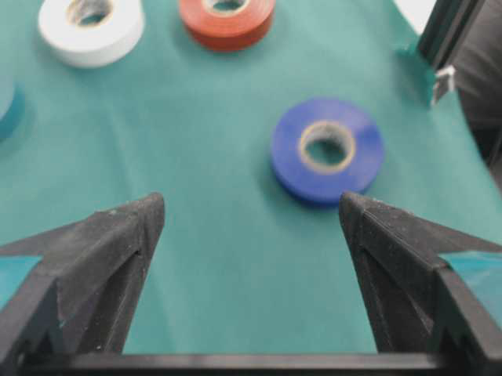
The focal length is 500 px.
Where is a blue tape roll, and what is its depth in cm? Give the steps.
Position in the image: (335, 121)
Endpoints: (276, 127), (375, 176)
Size in pixels = sqrt((375 - 276)^2 + (176 - 127)^2) = 110 px
True size: about 7.3 cm
Distance from the camera = focal length * true size / size in pixels = 500 * 7.3 / 110 = 33.2 cm
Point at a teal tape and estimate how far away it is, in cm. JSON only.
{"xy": [14, 268], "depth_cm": 9.7}
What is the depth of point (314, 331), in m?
0.300
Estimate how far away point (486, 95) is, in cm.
67.9
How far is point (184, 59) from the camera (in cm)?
38.8
